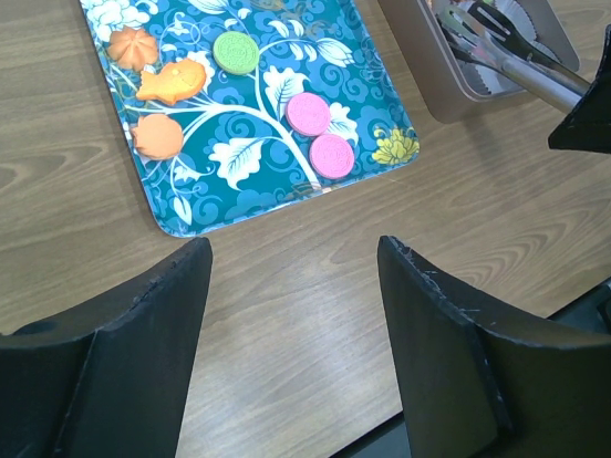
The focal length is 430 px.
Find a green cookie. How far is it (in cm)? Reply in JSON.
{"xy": [236, 53], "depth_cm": 40.2}
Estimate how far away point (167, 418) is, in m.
0.10
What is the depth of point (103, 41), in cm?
37.0
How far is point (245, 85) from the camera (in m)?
0.40
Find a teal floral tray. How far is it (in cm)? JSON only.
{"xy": [241, 167], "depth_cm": 37.7}
